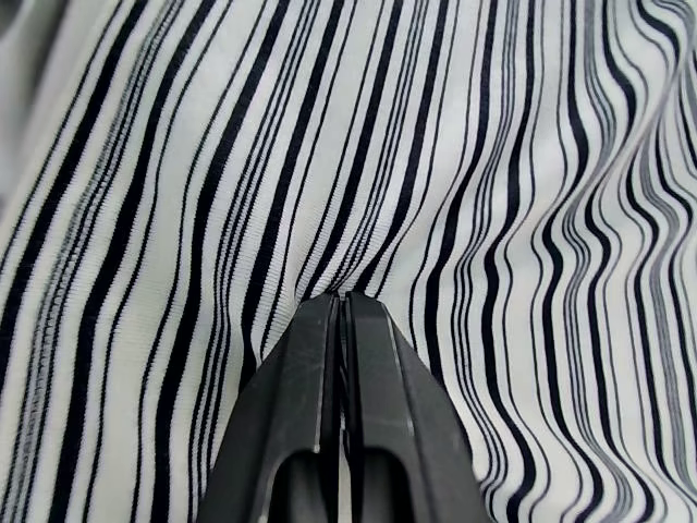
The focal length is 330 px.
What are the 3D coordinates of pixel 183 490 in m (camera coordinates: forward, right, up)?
(0.086, -0.042, -0.055)

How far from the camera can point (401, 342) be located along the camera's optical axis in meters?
0.071

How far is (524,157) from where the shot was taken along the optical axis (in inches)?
4.64

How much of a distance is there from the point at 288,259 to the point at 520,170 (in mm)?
89

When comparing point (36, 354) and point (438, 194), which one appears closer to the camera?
point (36, 354)

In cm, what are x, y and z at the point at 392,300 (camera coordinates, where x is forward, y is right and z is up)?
(10.6, 1.5, -0.6)

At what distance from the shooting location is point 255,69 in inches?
3.41

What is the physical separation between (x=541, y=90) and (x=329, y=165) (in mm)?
82

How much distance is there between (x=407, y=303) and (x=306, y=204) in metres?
0.046

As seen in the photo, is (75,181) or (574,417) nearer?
(75,181)

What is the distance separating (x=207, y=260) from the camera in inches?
3.49

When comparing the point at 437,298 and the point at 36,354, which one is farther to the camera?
the point at 437,298

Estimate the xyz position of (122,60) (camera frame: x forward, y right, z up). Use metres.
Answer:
(0.080, -0.055, 0.054)

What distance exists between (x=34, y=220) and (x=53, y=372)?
1.43 inches

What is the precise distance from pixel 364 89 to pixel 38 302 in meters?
0.101

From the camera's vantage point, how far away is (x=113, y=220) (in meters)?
0.082

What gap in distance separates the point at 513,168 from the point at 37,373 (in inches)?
5.95

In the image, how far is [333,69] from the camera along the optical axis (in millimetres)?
94

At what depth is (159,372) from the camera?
87 mm

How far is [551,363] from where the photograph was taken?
121 mm

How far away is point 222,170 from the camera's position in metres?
0.086
